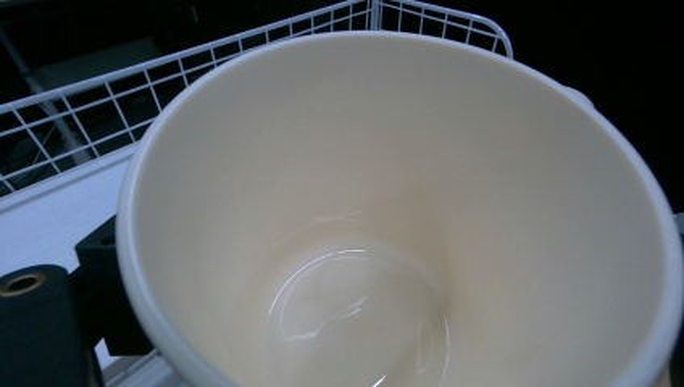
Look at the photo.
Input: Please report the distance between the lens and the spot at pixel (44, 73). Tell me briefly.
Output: Along the camera's viewing axis, the spot at pixel (44, 73) is 147.8 centimeters out.
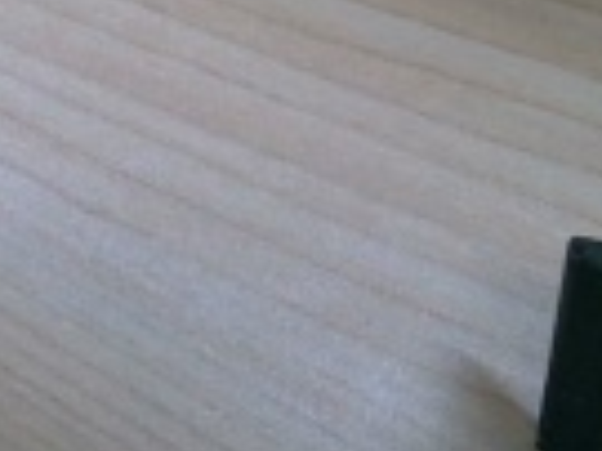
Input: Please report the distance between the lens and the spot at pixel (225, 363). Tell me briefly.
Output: Along the camera's viewing axis, the spot at pixel (225, 363) is 10.9 centimeters out.
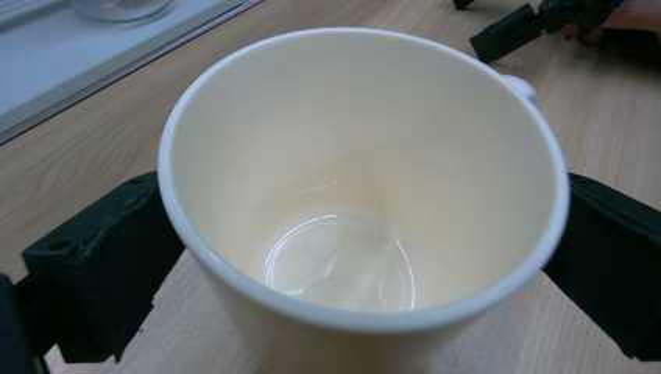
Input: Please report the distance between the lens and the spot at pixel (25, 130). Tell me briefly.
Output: Along the camera's viewing axis, the spot at pixel (25, 130) is 18.7 centimeters out.
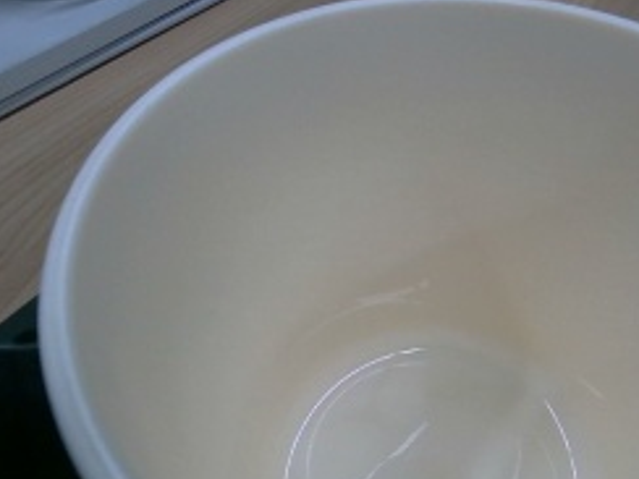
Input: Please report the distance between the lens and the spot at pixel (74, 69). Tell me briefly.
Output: Along the camera's viewing axis, the spot at pixel (74, 69) is 23.2 centimeters out.
